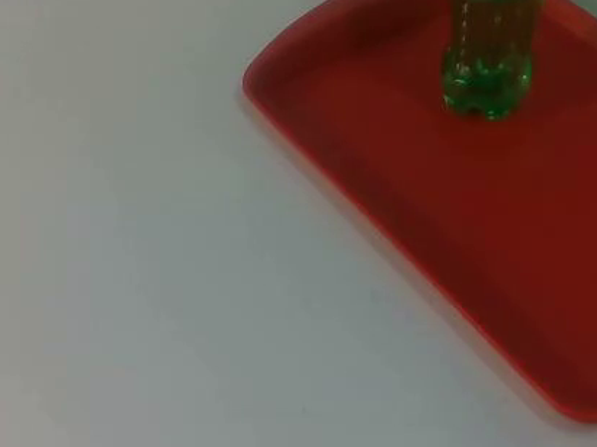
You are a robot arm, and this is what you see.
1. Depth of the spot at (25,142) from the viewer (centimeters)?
About 60.4 centimeters.
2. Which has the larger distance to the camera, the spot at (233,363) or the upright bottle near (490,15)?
The upright bottle near (490,15) is farther.
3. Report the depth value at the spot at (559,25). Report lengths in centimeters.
Around 67.7 centimeters.
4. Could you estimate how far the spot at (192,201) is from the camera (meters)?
Looks like 0.560 meters.
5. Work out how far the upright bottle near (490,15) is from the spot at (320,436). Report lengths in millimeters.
Around 276 millimeters.
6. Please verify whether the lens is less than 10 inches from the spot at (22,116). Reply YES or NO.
NO
